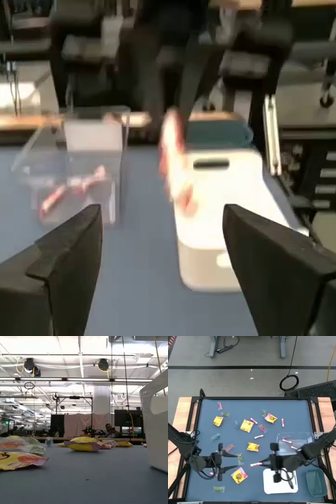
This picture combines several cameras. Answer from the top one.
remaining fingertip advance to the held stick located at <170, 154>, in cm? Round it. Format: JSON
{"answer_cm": 9}

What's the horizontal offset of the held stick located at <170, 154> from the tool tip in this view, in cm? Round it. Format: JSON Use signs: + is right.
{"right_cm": 1}

